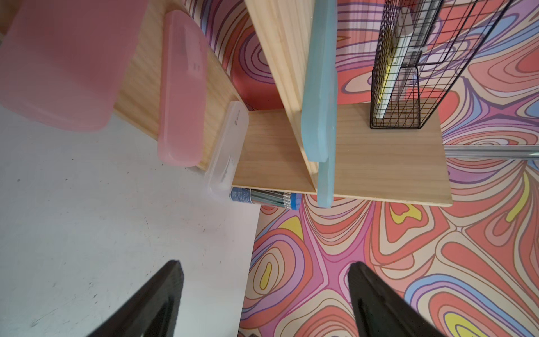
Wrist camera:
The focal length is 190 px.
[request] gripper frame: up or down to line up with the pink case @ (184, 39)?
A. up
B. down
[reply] A.
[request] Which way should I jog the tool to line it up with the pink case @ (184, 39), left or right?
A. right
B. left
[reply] B.
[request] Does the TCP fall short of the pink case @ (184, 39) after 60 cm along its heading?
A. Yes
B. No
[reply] B.
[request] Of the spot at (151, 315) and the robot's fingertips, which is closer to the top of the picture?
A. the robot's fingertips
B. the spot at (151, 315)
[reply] A.
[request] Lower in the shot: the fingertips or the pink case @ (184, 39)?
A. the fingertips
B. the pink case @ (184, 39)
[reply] A.
